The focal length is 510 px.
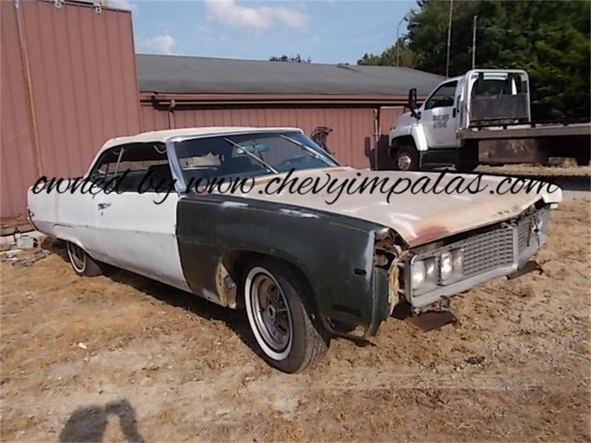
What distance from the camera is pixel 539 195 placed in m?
3.81

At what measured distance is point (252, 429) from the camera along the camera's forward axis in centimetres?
280

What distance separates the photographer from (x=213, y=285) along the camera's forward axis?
11.8ft

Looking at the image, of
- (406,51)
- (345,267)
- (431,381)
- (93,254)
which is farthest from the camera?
(406,51)

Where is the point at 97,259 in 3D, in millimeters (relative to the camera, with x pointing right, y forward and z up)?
(-2030, 5254, -385)

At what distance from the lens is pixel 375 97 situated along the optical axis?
14141 mm

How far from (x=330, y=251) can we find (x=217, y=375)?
1.29 meters

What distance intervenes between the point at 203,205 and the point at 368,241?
142 centimetres

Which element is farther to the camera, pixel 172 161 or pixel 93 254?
pixel 93 254

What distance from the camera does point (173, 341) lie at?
396 centimetres

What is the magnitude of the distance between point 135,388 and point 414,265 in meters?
1.94

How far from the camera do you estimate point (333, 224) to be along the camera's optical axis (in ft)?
9.27

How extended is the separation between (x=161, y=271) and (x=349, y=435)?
7.06 feet

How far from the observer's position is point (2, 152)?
812 cm

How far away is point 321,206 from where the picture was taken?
124 inches

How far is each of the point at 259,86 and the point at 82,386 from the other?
10281mm

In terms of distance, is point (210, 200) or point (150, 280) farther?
point (150, 280)

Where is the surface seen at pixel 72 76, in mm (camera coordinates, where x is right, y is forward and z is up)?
(-3770, 8688, 2457)

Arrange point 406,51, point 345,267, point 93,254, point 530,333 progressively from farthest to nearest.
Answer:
point 406,51, point 93,254, point 530,333, point 345,267

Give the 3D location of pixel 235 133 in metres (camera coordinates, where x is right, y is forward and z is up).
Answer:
(-0.53, 4.51, 0.78)

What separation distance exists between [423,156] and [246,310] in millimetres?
10071

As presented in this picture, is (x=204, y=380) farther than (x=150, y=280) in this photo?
No

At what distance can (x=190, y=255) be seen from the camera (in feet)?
12.2
